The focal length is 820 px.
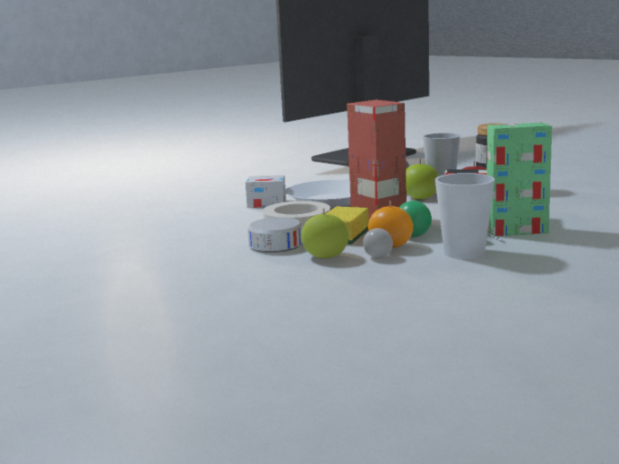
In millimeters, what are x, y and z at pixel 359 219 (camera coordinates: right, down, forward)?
(79, -19, 1289)

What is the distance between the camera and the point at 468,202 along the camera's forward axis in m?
1.13

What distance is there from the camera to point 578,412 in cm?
72.5

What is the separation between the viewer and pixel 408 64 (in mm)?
2028

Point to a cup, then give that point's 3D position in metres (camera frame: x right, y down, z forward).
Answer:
[464, 213], at (0.215, -0.025, 1.138)

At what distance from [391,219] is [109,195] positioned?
2.353 ft

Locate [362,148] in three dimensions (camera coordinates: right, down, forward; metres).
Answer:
(0.086, -0.136, 1.333)

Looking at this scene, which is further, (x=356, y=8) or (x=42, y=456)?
(x=356, y=8)

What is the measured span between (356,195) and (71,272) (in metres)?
0.47

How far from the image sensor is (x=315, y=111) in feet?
5.97

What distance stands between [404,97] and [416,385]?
1.34m

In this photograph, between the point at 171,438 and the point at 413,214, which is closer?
the point at 171,438

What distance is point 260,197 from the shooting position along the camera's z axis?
1.52 m

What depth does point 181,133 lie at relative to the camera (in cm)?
247.5

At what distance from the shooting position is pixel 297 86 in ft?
5.81

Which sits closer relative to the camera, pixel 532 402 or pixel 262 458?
pixel 262 458

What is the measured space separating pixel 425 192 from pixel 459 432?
835mm

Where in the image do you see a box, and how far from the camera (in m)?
(265, 191), 1.513 m

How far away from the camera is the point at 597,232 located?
4.137 ft

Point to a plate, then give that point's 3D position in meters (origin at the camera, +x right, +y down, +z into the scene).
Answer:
(322, 192), at (0.026, -0.077, 1.589)
